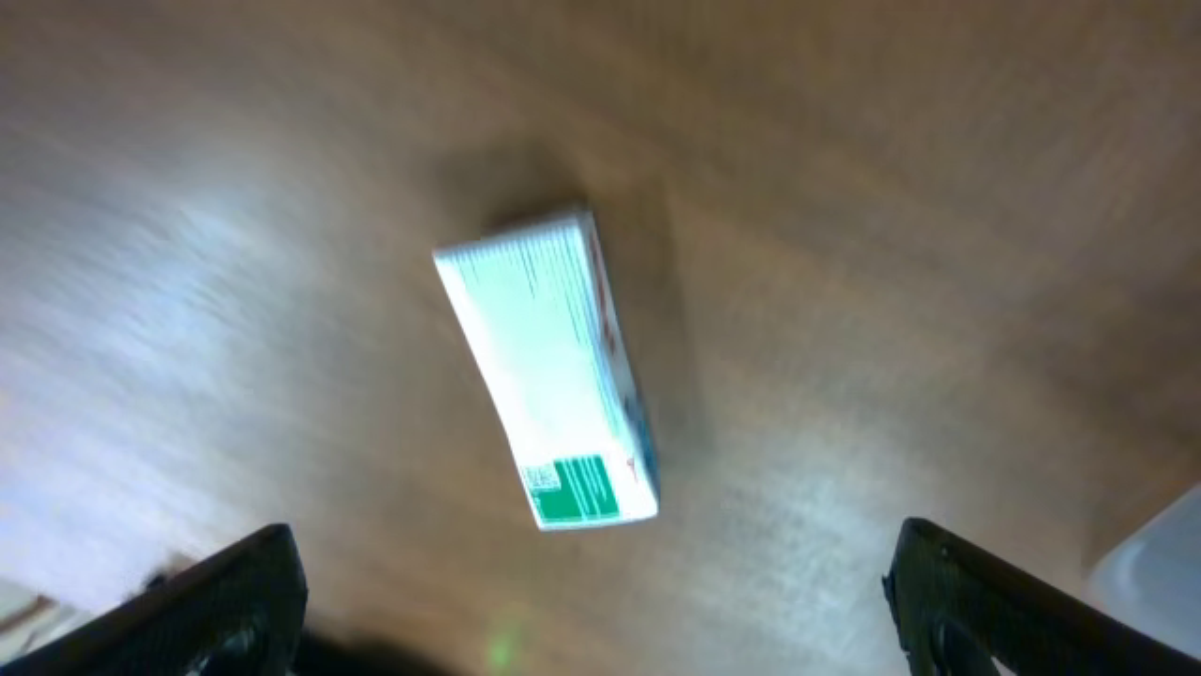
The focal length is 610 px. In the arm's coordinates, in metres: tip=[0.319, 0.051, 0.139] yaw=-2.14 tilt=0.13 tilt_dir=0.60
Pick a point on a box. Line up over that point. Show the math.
Box: at (522, 278)
Where the gripper would land: (646, 276)
Gap right in the picture ≈ -0.040 m
Gap up in the picture ≈ 0.007 m
Picture right, in the arm's axes = (cos(yaw), sin(yaw)) = (cos(-2.14), sin(-2.14)) = (-0.539, -0.842)
Picture up, in the arm's axes = (-sin(yaw), cos(yaw)) = (0.842, -0.539)
Move = gap right × picture right + gap up × picture up = -0.040 × (-0.539, -0.842) + 0.007 × (0.842, -0.539) = (0.027, 0.030) m
Target = tip + move = (0.319, 0.051) + (0.027, 0.030) = (0.346, 0.081) m
Length of the move = √(0.027² + 0.030²) = 0.040 m
Lined up before moving (within 0.02 m)? 0.040 ≥ 0.02, so no
